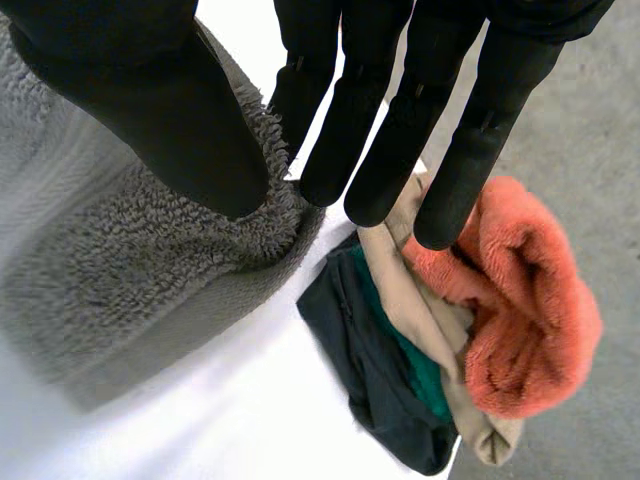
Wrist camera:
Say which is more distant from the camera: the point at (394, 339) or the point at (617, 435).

The point at (617, 435), by depth.

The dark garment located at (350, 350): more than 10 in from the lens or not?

yep

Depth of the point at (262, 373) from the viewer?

12.1 in, roughly.

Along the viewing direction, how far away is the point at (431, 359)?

Maybe 13.0 in.

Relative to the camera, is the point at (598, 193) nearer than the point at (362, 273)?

nope

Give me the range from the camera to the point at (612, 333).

The depth is 24.9 in.

